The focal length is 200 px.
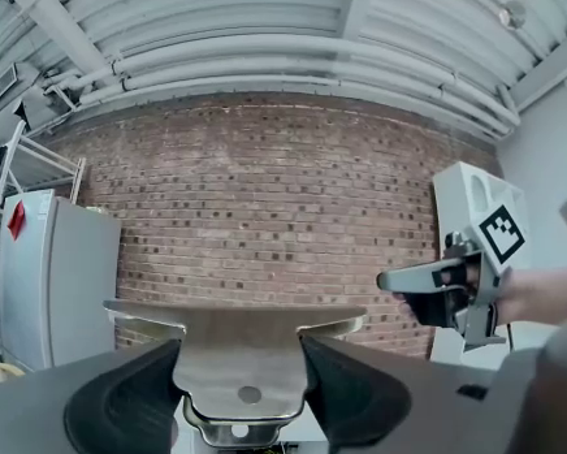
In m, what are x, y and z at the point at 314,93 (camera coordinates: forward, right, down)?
(1.419, 0.268, -1.038)

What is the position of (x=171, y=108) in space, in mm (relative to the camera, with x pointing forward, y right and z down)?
(1266, -824, -955)

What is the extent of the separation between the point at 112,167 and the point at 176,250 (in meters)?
0.879

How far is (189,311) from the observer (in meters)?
0.083

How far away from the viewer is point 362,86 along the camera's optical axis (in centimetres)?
130.2

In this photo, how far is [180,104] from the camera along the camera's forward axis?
4.197 ft

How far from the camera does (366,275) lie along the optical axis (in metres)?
1.174

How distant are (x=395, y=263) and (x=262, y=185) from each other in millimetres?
986

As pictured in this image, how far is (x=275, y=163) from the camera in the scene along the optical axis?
1244 mm

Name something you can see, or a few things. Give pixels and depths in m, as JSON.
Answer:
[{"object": "flat metal bracket", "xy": [238, 357], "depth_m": 0.064}]

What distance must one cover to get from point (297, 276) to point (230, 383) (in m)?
1.092

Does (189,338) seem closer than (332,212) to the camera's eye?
Yes

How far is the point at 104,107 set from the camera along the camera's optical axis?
1.209 meters

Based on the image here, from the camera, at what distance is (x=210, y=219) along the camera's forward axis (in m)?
1.125

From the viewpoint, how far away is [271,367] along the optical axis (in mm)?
64

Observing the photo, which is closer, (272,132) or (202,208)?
(202,208)

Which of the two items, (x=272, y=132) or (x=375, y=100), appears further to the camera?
(x=375, y=100)

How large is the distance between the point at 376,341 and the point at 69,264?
5.793 ft
